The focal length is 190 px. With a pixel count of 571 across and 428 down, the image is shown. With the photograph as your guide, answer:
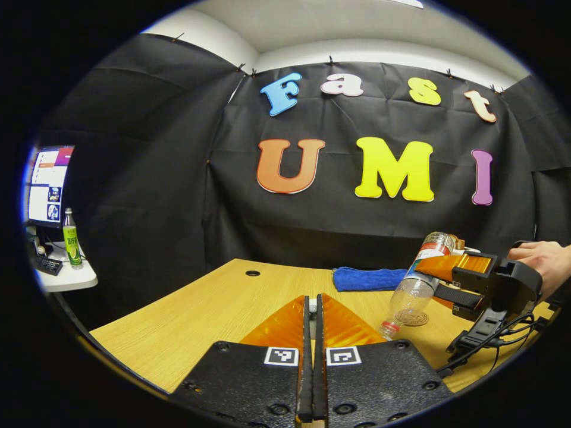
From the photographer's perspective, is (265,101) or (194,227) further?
(265,101)

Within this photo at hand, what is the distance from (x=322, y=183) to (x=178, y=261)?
2.258ft

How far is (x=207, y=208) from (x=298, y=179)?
0.425m

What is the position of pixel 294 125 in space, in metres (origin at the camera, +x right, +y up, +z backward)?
(0.025, 0.471, -0.796)

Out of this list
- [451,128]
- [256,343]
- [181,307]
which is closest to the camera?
[256,343]

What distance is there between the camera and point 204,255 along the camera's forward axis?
76.6 cm

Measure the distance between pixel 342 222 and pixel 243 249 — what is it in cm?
43.7

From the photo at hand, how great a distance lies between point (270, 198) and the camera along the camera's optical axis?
2.449 feet

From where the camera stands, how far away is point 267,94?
34.18 inches

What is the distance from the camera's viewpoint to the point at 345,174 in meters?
0.687

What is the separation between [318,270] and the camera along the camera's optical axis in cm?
65.6

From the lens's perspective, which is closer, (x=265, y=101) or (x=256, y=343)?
(x=256, y=343)

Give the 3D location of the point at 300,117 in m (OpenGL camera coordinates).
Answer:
(0.051, 0.526, -0.790)

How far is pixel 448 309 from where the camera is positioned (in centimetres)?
28.2

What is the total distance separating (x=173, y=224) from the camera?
2.154 ft

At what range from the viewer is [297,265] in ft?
2.333

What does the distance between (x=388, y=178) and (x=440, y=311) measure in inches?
22.03

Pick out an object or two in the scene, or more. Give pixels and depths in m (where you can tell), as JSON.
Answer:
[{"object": "green bottle", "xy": [71, 238]}, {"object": "wooden table", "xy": [198, 315], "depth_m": 0.307}, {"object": "lit screen", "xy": [47, 185]}, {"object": "white side shelf", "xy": [64, 278]}, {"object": "blue cloth", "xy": [369, 278], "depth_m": 0.530}]
